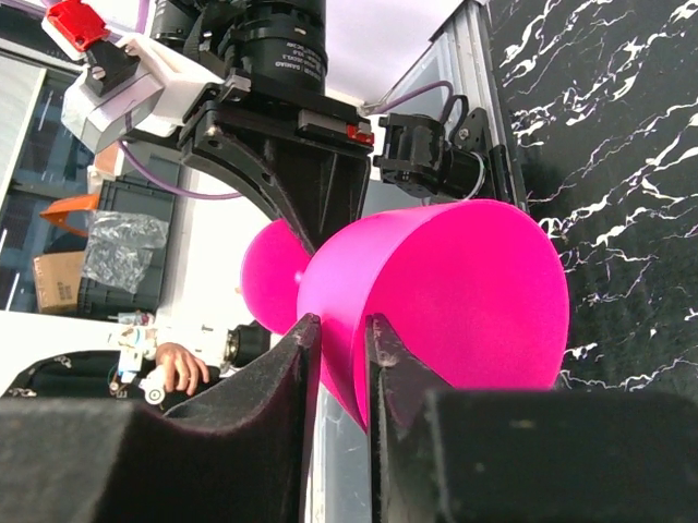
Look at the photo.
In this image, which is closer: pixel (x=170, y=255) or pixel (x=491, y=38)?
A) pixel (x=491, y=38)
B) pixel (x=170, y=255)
A
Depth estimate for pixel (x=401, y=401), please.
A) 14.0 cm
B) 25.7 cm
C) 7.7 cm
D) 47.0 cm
C
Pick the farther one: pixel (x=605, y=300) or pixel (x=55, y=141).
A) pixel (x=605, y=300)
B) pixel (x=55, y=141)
B
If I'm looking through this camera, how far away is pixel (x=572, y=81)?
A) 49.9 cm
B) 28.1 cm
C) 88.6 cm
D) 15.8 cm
A
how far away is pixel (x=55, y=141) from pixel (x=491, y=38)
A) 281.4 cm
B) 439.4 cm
A
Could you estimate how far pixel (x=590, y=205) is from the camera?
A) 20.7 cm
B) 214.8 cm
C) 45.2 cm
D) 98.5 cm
C
